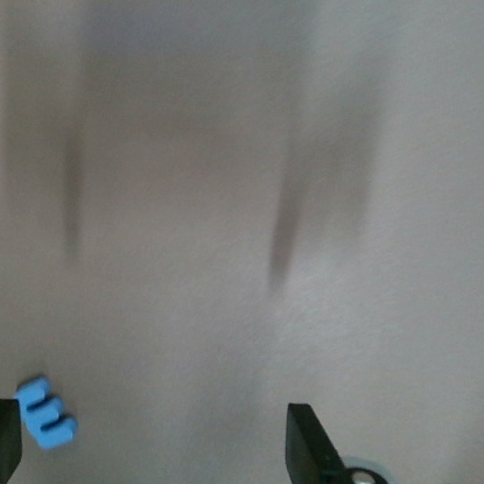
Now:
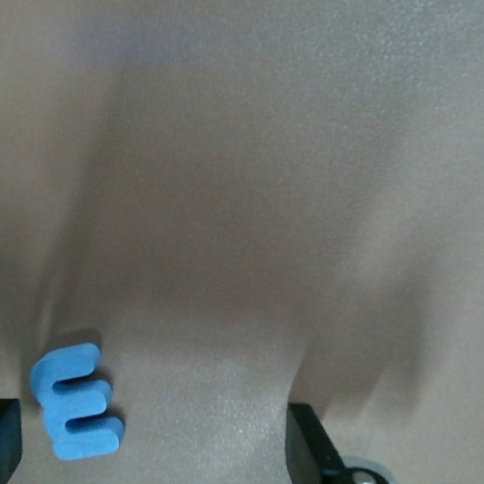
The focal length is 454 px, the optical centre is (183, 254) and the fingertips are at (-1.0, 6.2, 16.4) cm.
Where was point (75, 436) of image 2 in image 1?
[46, 435]
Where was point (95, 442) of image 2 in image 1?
[58, 436]
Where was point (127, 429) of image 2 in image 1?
[79, 424]
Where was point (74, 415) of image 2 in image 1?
[42, 424]
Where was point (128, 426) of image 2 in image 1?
[80, 421]
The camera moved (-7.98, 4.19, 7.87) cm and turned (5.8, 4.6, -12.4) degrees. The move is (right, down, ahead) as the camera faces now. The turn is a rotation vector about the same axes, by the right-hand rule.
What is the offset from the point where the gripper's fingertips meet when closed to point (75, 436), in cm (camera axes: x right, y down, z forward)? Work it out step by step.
In image 1: (46, 435)
Lens distortion: small
Corrected for the turn = (46, 435) rotated by (-5.8, -4.6, 12.4) degrees = (-46, 456)
Parallax in x = -46 - 75 = -121 px
Pixels from centre = -46 - 183 = -229 px
Depth = (focal length * move right - pixels from centre * move ahead) / parallax = (454 * (-7.98) - (-229) * 7.87) / (-121) = (-3622.92 - (-1802.23)) / (-121) = -1820.69 / (-121) = 15.0 cm
Right of the camera = (x - centre x) * depth / focal length = (75 - 183) * 15.0 / 454 = -3.6 cm
Down from the camera = (y - centre y) * depth / focal length = (436 - 254) * 15.0 / 454 = 6.0 cm
Offset = (right, down, depth) - fingertips = (-3.6, 6.0, 15.0) - (-1.0, 6.2, 16.4) = (-2.6, -0.2, -1.4) cm
Between the fingers? maybe
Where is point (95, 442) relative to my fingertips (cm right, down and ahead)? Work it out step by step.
In image 1: (58, 436)
Lens distortion: small
Corrected for the turn = (58, 436) rotated by (-5.8, -4.6, 12.4) degrees = (-33, 460)
Parallax in x = -33 - 95 = -128 px
Pixels from centre = -33 - 183 = -216 px
Depth = (focal length * move right - pixels from centre * move ahead) / parallax = (454 * (-7.98) - (-216) * 7.87) / (-128) = (-3622.92 - (-1699.92)) / (-128) = -1923 / (-128) = 15.0 cm
Right of the camera = (x - centre x) * depth / focal length = (95 - 183) * 15.0 / 454 = -2.9 cm
Down from the camera = (y - centre y) * depth / focal length = (442 - 254) * 15.0 / 454 = 6.2 cm
Offset = (right, down, depth) - fingertips = (-2.9, 6.2, 15.0) - (-1.0, 6.2, 16.4) = (-1.9, 0.0, -1.4) cm
Between the fingers? yes
